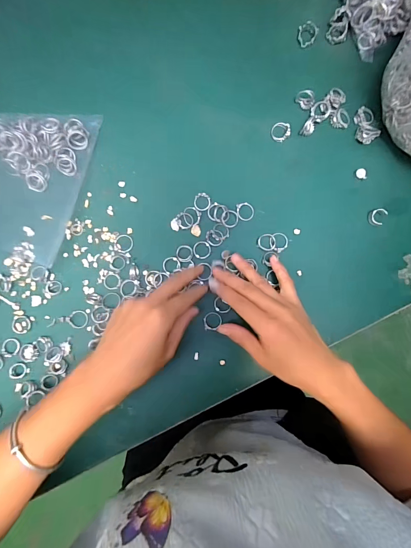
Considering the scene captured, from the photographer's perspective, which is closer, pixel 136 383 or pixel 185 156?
pixel 136 383

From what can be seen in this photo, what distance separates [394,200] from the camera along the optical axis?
0.350 meters

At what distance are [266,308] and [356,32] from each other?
359 millimetres

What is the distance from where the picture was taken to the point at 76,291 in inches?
13.90

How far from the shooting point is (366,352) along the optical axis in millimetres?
1092

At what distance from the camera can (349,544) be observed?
0.182 m

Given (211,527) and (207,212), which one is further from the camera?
(207,212)

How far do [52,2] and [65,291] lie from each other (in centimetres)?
35.1

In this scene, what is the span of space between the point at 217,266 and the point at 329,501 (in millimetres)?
223

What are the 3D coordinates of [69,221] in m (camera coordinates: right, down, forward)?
(-0.160, -0.062, 0.355)

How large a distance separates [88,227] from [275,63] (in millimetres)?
299

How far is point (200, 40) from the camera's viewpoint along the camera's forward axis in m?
0.367

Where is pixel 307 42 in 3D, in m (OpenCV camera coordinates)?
(0.124, -0.281, 0.365)

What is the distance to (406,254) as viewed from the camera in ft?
1.169

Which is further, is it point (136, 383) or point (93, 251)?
point (93, 251)

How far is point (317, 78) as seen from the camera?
364 millimetres

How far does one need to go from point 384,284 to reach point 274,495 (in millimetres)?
263

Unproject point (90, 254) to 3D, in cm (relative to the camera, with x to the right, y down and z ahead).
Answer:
(-13.7, -2.3, 35.7)

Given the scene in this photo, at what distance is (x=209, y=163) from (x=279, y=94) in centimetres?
11.8

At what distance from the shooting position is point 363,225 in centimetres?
35.8

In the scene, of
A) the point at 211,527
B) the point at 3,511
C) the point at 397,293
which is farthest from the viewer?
the point at 397,293

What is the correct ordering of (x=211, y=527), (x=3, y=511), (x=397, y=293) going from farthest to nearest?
(x=397, y=293)
(x=3, y=511)
(x=211, y=527)

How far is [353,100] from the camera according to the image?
36.3 centimetres
